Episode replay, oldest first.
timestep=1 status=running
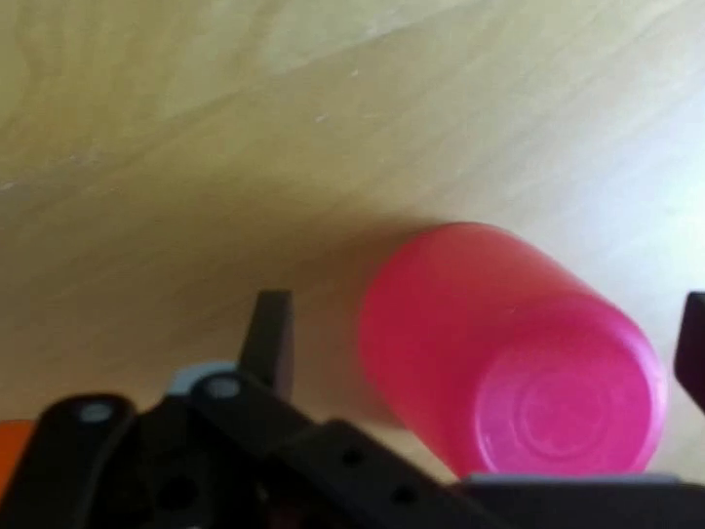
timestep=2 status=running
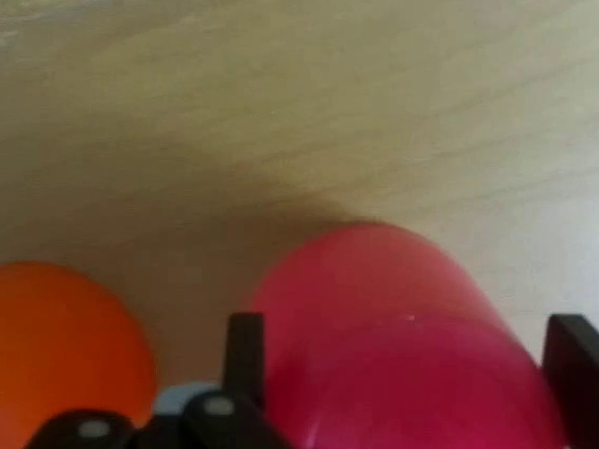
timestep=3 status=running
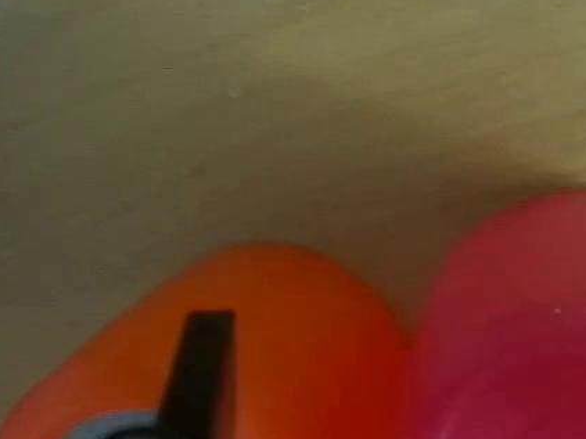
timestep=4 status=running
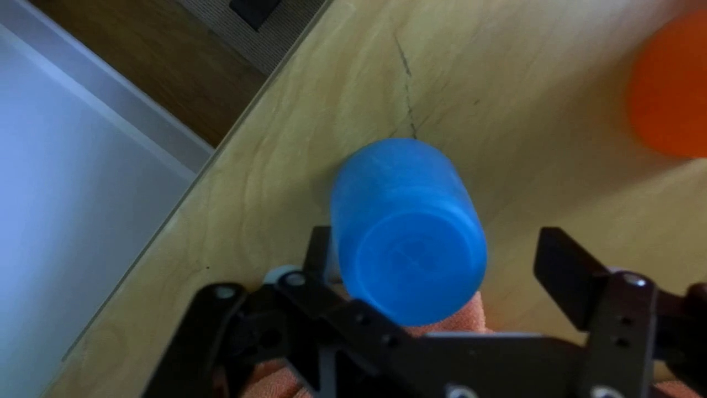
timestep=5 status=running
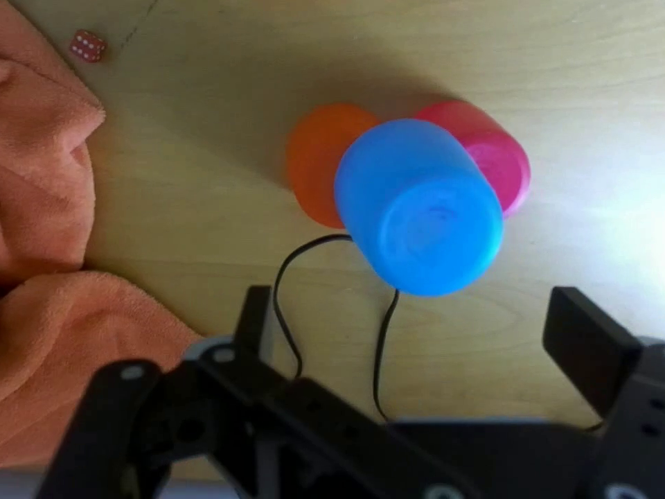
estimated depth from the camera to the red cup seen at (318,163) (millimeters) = 278
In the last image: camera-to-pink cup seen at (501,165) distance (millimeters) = 281
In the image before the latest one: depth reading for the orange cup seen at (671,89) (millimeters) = 191
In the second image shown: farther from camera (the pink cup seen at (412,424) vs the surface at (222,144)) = surface at (222,144)
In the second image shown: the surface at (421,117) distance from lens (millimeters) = 225
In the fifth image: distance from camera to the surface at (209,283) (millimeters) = 396
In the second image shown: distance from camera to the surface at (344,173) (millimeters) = 226
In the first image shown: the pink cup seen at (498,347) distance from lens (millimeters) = 167
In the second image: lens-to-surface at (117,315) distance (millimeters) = 221
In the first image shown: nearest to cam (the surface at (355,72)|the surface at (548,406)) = surface at (548,406)
